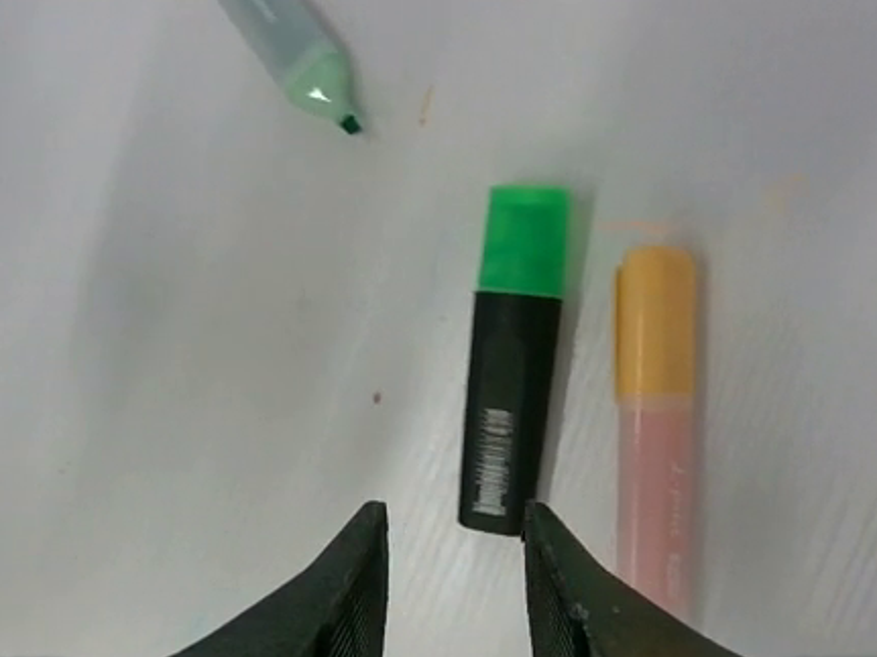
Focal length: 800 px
Q1. Forward gap along the tool axis between gripper tips and the translucent orange-pink highlighter pen near (656, 295)?
A1. Approx. 83 mm

Q2. Is the pale green pen near (267, 7) positioned to the left or right of the gripper in this frame?
A2. Left

Q3. What lateral correction lines the TCP up with the translucent orange-pink highlighter pen near (656, 295)?
A3. Right by 55 mm

Q4. pointing line of jaws within 40 mm of the black marker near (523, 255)
A4. Yes

Q5. Estimate the camera's range to the black marker.
A5. Approx. 233 mm

